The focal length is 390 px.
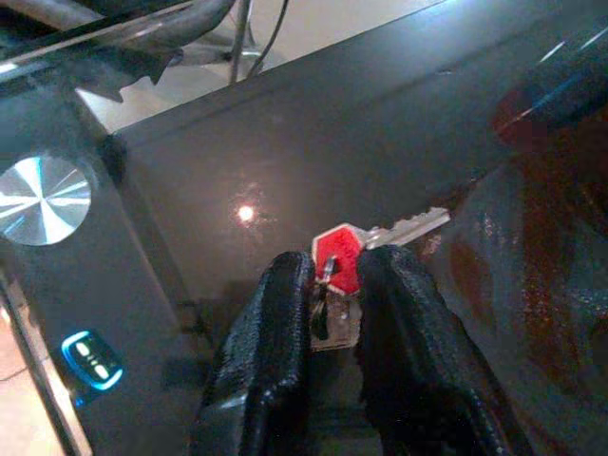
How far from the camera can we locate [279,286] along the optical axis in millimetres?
79

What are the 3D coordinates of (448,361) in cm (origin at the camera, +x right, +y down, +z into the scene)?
(2.3, 2.2, 6.2)

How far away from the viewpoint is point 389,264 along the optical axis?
0.084 meters

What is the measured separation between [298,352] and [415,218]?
0.269ft

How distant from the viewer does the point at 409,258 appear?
91 millimetres

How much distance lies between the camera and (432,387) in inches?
2.36

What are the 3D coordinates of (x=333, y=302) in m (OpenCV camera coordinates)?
(0.008, 0.021, 0.103)

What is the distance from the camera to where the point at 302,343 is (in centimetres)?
6.7

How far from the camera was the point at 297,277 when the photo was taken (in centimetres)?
8.4

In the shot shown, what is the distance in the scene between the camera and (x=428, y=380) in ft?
0.199

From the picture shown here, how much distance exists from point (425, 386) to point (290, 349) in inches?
0.88

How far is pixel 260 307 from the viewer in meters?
0.073

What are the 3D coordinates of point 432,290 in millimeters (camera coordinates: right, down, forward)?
(27, 14, 80)

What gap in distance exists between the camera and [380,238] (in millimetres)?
124
